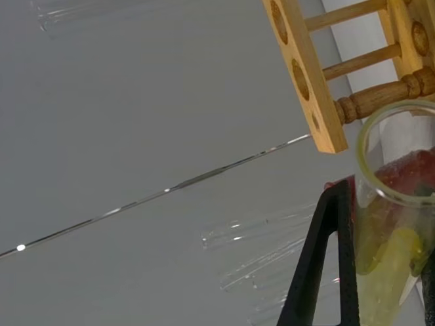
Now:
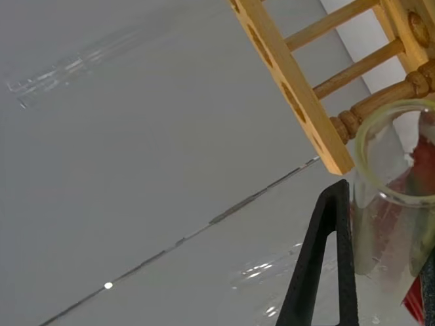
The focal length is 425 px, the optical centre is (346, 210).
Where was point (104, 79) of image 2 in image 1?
[91, 24]
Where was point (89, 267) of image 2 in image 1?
[40, 212]
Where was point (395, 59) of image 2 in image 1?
[390, 62]
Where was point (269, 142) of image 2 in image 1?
[248, 118]
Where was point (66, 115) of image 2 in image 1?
[43, 52]
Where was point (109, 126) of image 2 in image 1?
[87, 72]
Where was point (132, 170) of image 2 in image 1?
[104, 121]
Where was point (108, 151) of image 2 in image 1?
[82, 97]
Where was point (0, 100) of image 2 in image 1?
out of view
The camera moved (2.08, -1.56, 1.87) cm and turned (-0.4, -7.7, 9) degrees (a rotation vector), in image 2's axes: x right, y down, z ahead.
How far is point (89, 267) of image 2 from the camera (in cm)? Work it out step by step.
Match in image 1: (40, 212)
Lens distortion: too large to triangulate
Depth by eye: about 39.9 cm
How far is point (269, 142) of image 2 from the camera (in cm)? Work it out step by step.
Match in image 1: (248, 118)
Lens distortion: small
Without the rotation = (248, 118) rotated by (0.4, 7.7, -9) degrees = (293, 129)
Disparity in x = 293 - 269 = 24 px
Pixels from centre = 293 - 346 = -53 px
Depth = (focal length * move right - pixels from centre * move ahead) / disparity = (425 * 2.08 - (-53) * 1.87) / 24 = (884 - (-99.11)) / 24 = 983.11 / 24 = 41.0 cm
